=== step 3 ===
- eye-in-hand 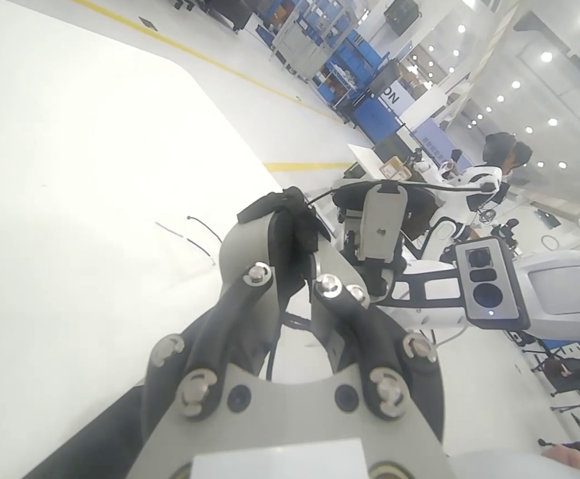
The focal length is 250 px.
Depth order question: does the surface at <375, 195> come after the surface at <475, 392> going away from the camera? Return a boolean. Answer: false
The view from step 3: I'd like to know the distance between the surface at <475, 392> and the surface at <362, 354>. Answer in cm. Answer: roughly 317.8 centimetres
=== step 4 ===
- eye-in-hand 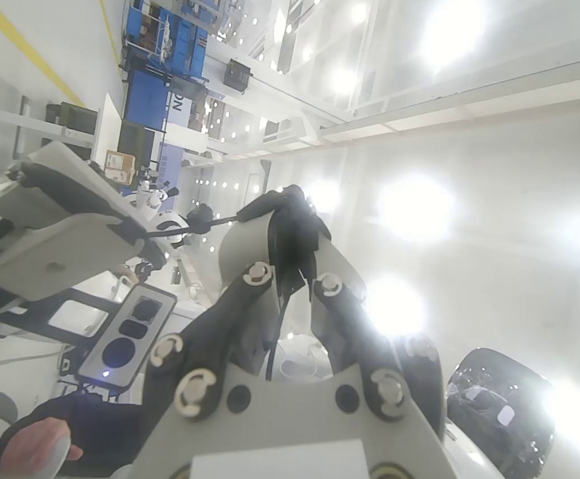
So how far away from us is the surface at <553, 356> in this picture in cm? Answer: roughly 247.3 centimetres
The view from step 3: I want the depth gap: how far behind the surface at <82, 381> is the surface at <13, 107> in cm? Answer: roughly 7.6 centimetres
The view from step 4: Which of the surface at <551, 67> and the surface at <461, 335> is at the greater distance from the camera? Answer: the surface at <461, 335>
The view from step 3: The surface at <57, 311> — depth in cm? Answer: roughly 23.6 centimetres
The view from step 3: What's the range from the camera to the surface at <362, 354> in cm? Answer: roughly 7.2 centimetres
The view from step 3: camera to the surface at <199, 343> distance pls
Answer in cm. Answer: roughly 7.5 centimetres
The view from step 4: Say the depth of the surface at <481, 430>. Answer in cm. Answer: roughly 42.5 centimetres
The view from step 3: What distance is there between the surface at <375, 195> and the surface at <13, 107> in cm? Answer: roughly 43.3 centimetres
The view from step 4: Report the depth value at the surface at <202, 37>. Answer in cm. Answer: roughly 476.1 centimetres
